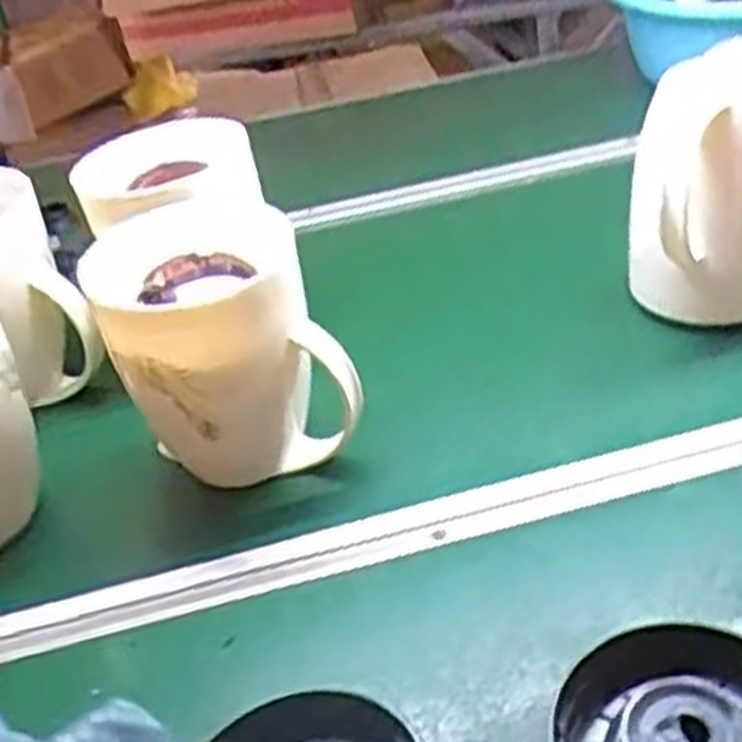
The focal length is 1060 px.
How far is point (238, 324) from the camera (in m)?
0.671
